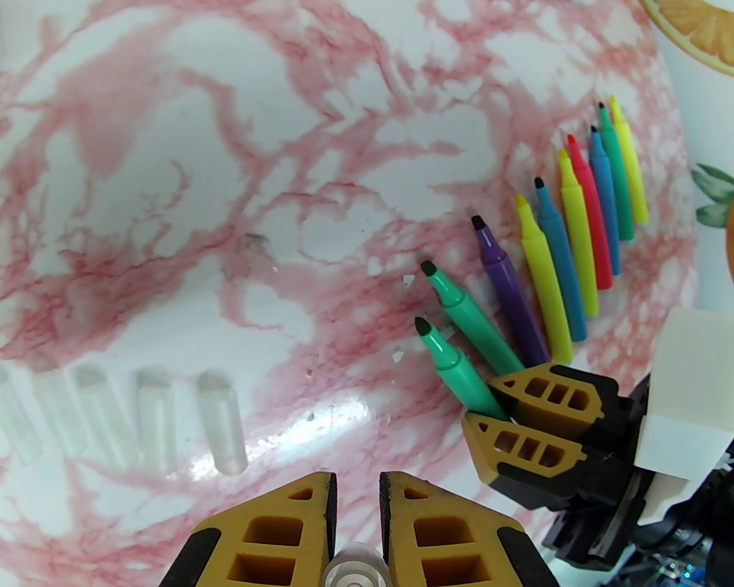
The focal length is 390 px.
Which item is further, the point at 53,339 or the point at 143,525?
the point at 143,525

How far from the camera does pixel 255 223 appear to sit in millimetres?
151

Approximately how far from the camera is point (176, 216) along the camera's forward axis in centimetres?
13.7

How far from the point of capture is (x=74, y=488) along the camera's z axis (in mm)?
125

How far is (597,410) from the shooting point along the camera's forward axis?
14.3cm

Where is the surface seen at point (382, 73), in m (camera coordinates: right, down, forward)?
(0.013, -0.107, 0.164)

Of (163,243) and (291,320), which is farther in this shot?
(291,320)

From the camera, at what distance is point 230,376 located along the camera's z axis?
0.506ft

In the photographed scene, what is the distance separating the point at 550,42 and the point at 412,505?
305 mm

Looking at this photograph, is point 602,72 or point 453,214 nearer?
point 453,214

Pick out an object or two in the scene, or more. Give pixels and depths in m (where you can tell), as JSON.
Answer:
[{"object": "loose caps", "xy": [221, 425], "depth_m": 0.155}, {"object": "clear cap", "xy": [356, 564]}]

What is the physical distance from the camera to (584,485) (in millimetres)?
122

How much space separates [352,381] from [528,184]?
155mm

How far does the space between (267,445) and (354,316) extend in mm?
72

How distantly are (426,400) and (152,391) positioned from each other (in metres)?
0.136

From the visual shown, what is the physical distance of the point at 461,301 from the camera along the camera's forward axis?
0.602 feet

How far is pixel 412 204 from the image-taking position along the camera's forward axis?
179 mm

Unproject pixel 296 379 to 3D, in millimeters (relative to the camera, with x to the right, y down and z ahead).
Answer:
(-26, 37, 167)
